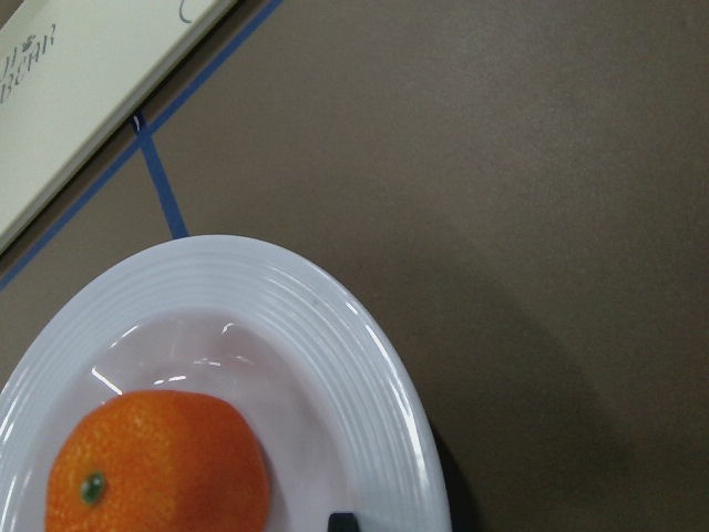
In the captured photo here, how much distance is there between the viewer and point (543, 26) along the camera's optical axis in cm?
20.7

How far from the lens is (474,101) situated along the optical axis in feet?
0.695

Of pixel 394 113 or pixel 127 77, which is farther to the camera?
pixel 127 77

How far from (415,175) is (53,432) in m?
0.193

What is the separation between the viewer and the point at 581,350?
0.532 ft

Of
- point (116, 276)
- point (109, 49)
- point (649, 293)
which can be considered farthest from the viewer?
point (109, 49)

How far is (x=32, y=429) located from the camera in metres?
0.226

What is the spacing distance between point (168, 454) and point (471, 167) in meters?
0.150

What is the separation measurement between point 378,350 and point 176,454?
0.075 metres

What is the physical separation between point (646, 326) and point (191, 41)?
11.70 inches

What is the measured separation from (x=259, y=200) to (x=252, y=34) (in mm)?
116

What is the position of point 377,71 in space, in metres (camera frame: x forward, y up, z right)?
(0.245, 0.092, 0.010)

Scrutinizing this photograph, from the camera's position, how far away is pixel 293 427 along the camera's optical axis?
18.6 centimetres

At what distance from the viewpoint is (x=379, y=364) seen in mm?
153

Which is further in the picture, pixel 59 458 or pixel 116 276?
pixel 116 276

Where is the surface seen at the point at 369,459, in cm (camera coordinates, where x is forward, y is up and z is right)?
(14.7, -5.6, 0.4)

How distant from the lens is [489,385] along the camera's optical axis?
173 millimetres

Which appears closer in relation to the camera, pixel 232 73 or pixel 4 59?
pixel 232 73

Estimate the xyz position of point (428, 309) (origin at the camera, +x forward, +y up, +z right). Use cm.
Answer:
(19.3, -1.7, 2.7)

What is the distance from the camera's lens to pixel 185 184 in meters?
0.290

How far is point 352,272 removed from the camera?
8.45 inches

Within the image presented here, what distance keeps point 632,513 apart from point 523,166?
118 mm

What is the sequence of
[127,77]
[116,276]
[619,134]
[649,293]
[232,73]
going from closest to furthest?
[649,293] → [619,134] → [116,276] → [232,73] → [127,77]
